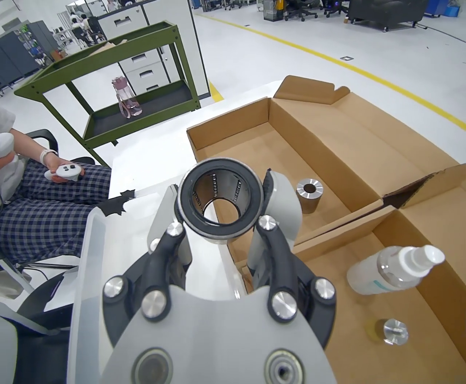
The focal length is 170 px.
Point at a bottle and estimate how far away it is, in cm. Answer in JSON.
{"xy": [389, 271], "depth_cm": 14.6}
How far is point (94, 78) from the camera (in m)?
3.150
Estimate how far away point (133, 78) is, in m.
1.599
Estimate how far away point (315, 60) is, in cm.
198.6
